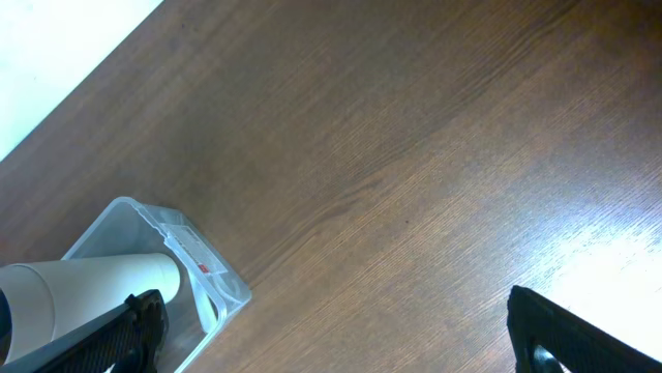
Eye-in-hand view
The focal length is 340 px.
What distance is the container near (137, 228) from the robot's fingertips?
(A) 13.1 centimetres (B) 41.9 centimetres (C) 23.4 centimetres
B
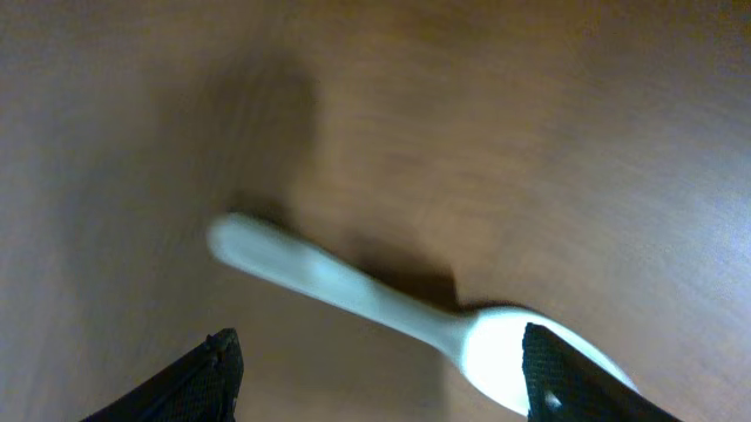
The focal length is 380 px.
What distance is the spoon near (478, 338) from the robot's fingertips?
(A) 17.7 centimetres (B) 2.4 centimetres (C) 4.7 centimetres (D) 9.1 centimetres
C
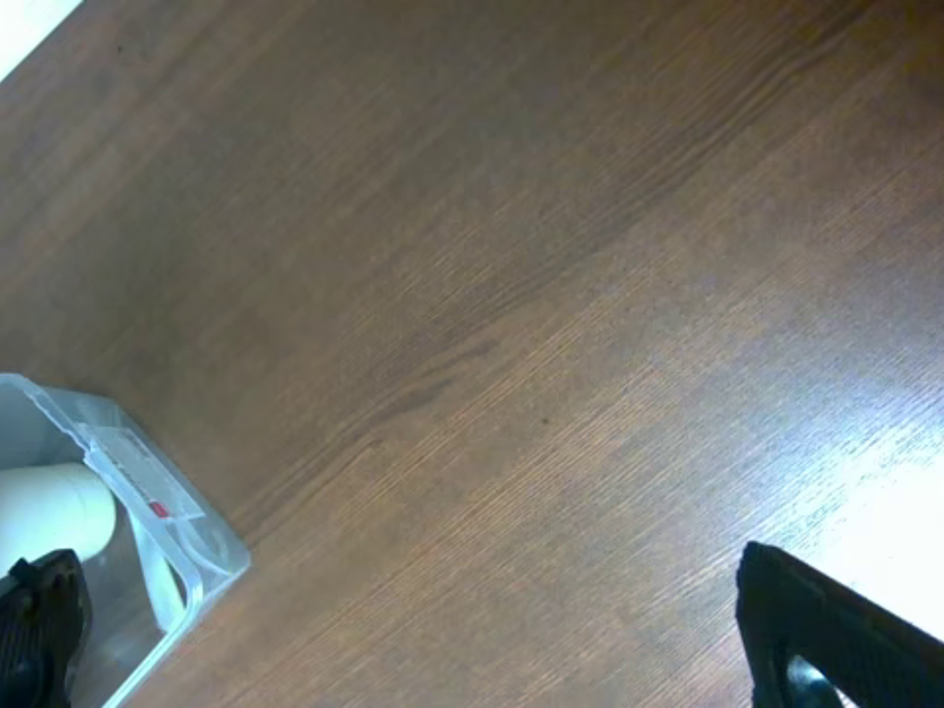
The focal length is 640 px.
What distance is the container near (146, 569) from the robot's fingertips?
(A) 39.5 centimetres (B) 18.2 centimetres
A
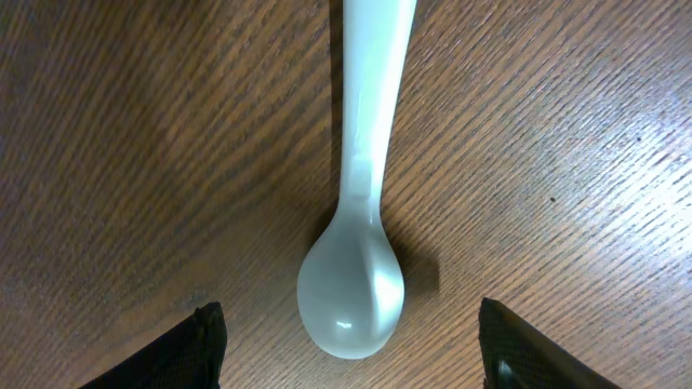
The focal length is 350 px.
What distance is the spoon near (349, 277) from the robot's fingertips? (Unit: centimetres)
1.5 centimetres.
